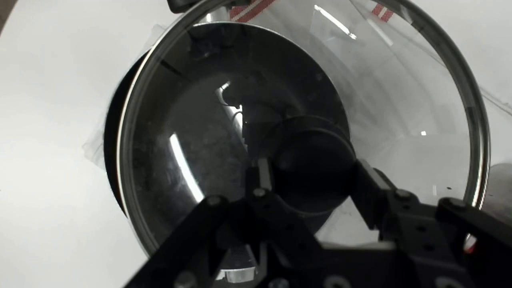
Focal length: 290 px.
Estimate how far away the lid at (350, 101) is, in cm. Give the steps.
Real span ≈ 24.5 cm
Edges: (119, 135), (476, 83)
Span in pixels = √((476 − 119)² + (135 − 83)²) = 361 px
Distance from the camera = focal length × real span / span in pixels = 290 × 24.5 / 361 = 19.7 cm
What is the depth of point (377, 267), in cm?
8.9
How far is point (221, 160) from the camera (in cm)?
20.9
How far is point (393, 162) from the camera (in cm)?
39.9
